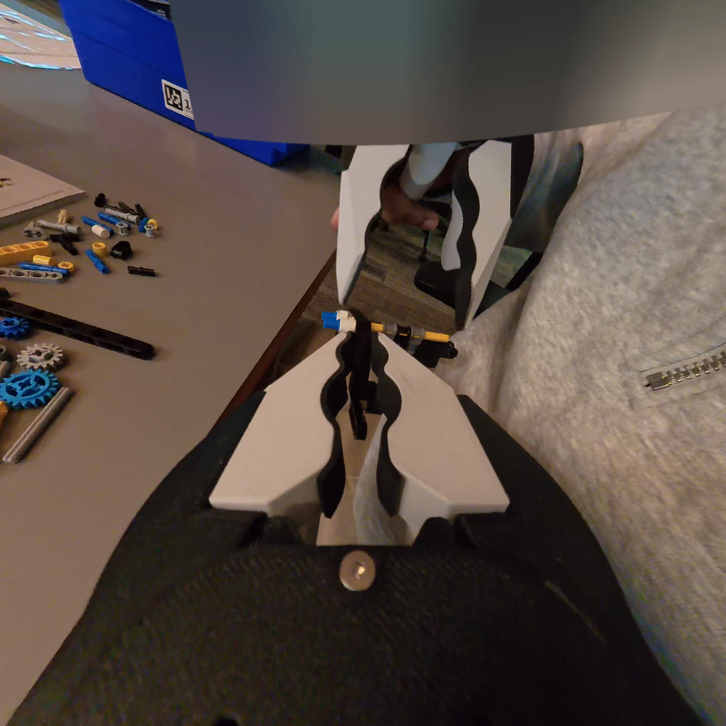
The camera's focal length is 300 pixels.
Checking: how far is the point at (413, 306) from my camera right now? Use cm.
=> 165.1cm
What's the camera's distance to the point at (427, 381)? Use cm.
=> 10.0cm
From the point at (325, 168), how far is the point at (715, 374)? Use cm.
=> 56.7cm
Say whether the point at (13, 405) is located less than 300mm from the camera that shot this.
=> yes
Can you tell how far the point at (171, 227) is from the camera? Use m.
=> 0.275m
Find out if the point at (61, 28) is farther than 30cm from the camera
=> yes
